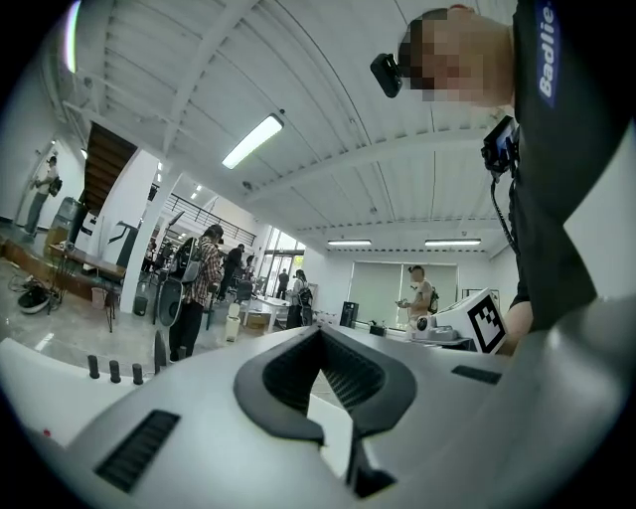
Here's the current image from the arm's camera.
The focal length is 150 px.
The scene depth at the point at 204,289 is 1.32 meters.
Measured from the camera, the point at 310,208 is 3.28 meters away.
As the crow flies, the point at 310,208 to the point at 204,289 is 2.62 meters.
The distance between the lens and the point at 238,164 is 2.23 meters.
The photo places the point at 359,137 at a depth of 1.46 meters.
